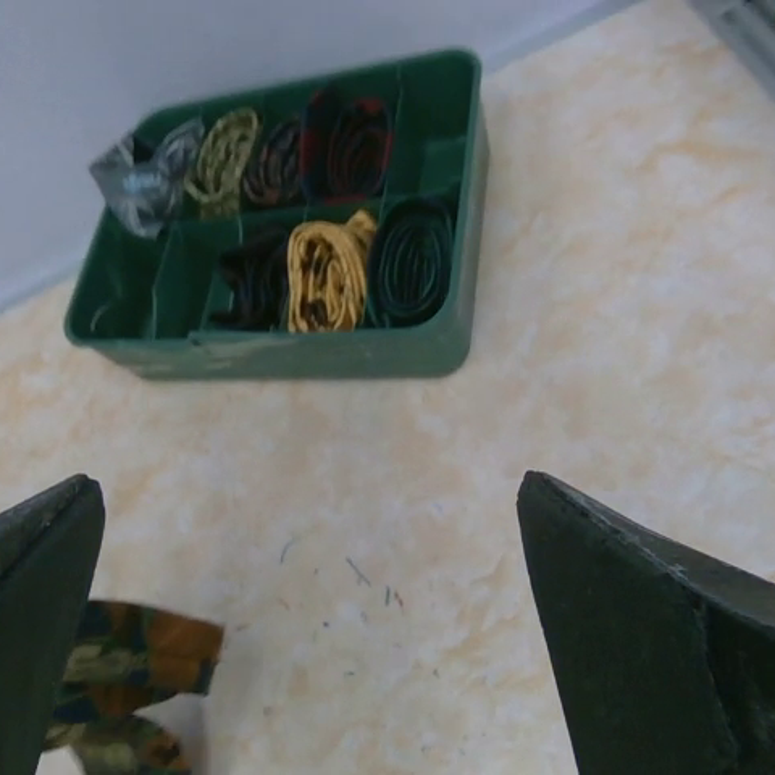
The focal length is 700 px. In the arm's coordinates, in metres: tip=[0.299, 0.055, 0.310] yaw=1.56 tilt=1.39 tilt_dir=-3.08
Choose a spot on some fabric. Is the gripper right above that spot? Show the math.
Fabric: pixel (144, 654)
Where the gripper would land: (523, 669)
Offset right in the image ≈ -0.181 m
Offset up in the image ≈ 0.004 m
Image right, in the arm's axes = (cos(yaw), sin(yaw)) = (cos(1.56), sin(1.56)) = (0.011, 1.000)
Image up, in the arm's axes = (-sin(yaw), cos(yaw)) = (-1.000, 0.011)
Move = offset right × image right + offset up × image up = -0.181 × (0.011, 1.000) + 0.004 × (-1.000, 0.011) = (-0.006, -0.181) m
New position = tip + move = (0.299, 0.055) + (-0.006, -0.181) = (0.293, -0.126) m
Length of the move = √((-0.006)² + (-0.181)²) = 0.181 m
Lined up (within 0.02 m)? 0.181 ≥ 0.02, so no
